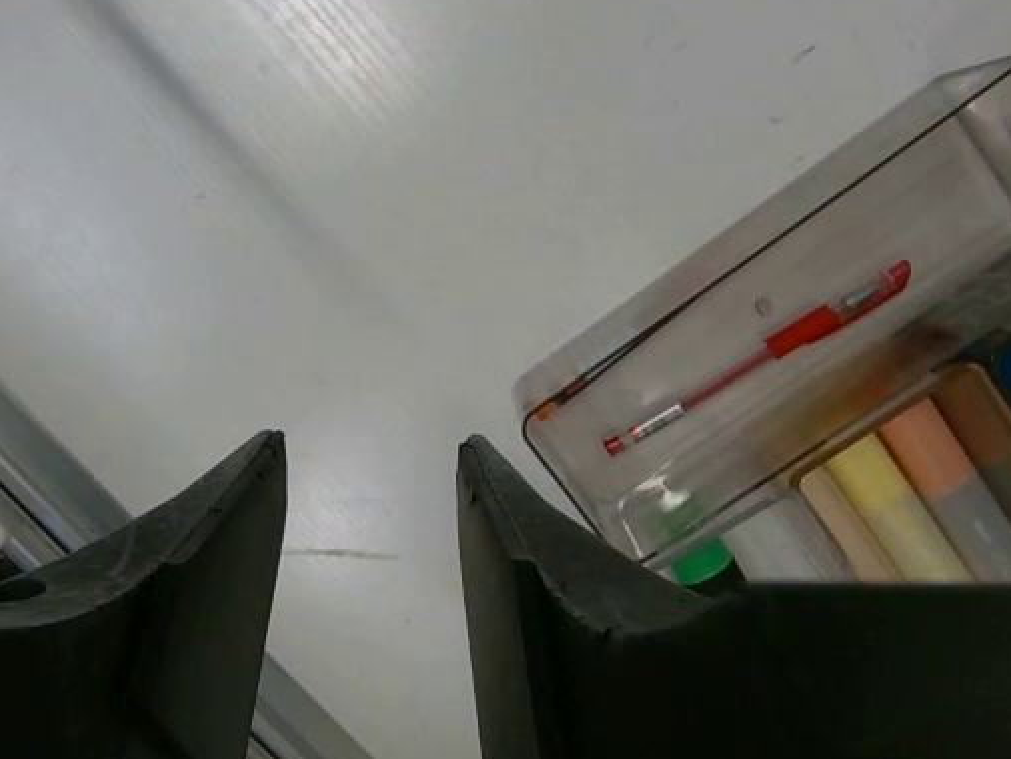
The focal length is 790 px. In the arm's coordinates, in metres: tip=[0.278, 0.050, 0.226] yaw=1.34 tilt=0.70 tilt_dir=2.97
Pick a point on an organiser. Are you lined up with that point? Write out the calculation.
Organiser: at (923, 199)
Spot straight below the gripper: (415, 311)
Offset right in the image ≈ 0.217 m
Offset up in the image ≈ 0.051 m
Image right, in the arm's axes = (cos(yaw), sin(yaw)) = (cos(1.34), sin(1.34)) = (0.229, 0.973)
Image up, in the arm's axes = (-sin(yaw), cos(yaw)) = (-0.973, 0.229)
Move = offset right × image right + offset up × image up = 0.217 × (0.229, 0.973) + 0.051 × (-0.973, 0.229) = (0.000, 0.223) m
Target = tip + move = (0.278, 0.050) + (0.000, 0.223) = (0.278, 0.273) m
Distance to move = √(0.000² + 0.223²) = 0.223 m
Lined up (within 0.02 m)? 0.223 ≥ 0.02, so no
